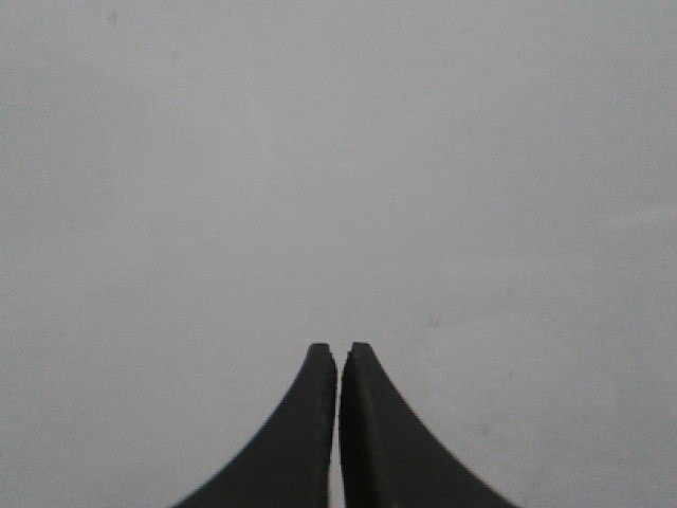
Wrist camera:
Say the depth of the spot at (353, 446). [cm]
Roughly 8.7 centimeters

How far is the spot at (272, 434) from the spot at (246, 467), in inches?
Roughly 0.3 inches

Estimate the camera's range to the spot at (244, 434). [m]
Roughly 0.210 meters

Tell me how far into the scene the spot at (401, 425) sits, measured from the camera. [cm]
Roughly 8.1 centimeters

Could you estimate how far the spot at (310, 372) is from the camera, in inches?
Roughly 3.8 inches

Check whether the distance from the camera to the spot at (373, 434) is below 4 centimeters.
No

